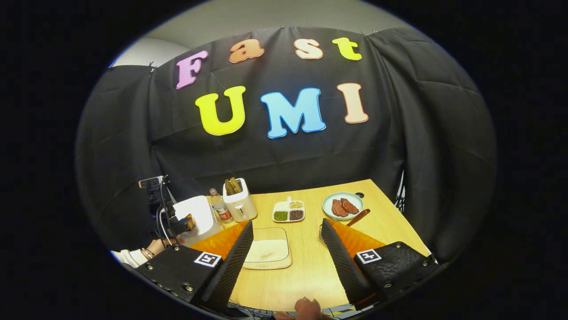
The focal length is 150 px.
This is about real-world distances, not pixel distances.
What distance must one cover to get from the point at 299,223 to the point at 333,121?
65.2 centimetres

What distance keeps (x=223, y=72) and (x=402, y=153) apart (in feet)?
4.373

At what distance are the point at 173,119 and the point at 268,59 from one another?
0.732 m

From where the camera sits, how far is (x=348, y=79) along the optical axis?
0.684 metres

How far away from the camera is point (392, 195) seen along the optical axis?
2.989 feet

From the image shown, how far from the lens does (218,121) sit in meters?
0.738

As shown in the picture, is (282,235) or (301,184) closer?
(282,235)

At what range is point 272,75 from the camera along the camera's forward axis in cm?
67.0

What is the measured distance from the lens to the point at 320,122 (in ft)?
2.544

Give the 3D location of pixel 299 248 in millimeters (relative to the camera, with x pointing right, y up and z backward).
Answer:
(56, -376, -465)

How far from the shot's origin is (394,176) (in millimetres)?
856

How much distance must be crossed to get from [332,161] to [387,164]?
0.444 m

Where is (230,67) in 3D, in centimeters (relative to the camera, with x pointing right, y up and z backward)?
(-33.0, 65.2, -63.0)

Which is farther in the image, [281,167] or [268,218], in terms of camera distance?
[281,167]

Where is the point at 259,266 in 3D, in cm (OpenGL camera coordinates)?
(-8.7, -39.7, -36.1)

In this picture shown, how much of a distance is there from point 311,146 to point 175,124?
0.899 meters

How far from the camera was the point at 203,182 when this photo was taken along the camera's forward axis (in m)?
0.879

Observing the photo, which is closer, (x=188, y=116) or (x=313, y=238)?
(x=313, y=238)

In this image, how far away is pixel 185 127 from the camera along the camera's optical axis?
72.2 cm

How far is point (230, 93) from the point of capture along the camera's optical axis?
0.688m

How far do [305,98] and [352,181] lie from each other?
689 mm
